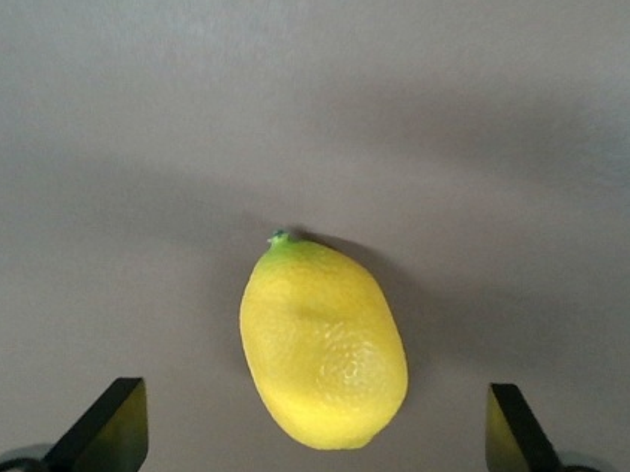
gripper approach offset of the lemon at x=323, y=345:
48 millimetres
